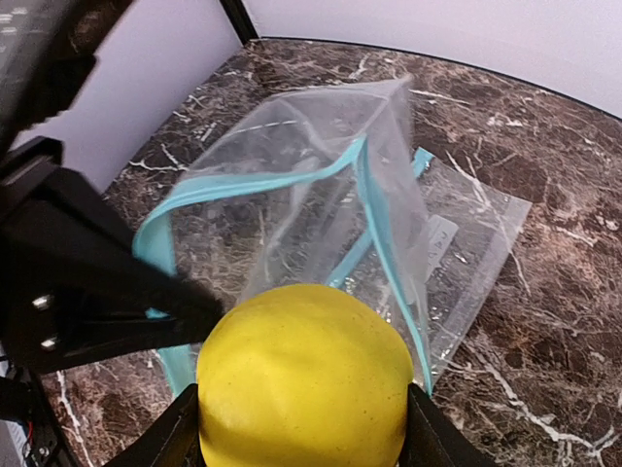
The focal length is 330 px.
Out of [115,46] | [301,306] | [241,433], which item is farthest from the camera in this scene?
[115,46]

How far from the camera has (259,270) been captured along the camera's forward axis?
32.6 centimetres

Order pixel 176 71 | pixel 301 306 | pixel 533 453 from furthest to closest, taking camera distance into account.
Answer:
pixel 176 71 > pixel 533 453 > pixel 301 306

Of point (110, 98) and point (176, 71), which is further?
point (176, 71)

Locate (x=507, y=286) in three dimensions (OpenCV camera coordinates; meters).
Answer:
(0.174, 0.044, 0.244)

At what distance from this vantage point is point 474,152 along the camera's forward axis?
0.32 m

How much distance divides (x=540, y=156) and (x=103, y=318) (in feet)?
1.29

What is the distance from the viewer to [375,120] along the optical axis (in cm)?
35.8

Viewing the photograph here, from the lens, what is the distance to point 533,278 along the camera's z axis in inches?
9.38

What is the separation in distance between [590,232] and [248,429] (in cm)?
33.5

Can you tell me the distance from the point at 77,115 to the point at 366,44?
501mm

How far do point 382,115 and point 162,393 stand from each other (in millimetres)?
387

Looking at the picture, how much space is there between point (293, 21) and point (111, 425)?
0.69 m

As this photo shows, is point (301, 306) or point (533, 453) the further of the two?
point (533, 453)

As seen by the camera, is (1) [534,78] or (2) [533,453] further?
(1) [534,78]

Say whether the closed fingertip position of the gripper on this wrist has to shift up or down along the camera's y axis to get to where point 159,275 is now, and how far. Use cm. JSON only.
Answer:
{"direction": "up", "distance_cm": 3.8}

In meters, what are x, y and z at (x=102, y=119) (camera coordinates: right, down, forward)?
(-0.344, -0.198, 0.481)

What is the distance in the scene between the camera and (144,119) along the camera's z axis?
54.3 centimetres

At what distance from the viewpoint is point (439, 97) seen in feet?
1.20

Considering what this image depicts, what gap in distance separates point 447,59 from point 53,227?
19.79 inches

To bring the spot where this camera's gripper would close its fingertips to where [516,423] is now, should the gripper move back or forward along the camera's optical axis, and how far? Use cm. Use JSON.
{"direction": "forward", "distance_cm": 9.6}

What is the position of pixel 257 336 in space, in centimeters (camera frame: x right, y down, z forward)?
(-1.2, 2.6, 8.3)

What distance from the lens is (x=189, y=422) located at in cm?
7.7

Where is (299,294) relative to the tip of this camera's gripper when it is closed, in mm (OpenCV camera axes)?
(-1, -34, 6)

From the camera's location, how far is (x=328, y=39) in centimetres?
53.5

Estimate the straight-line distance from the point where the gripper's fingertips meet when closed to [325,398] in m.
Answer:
0.03

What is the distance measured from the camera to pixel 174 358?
0.12 meters
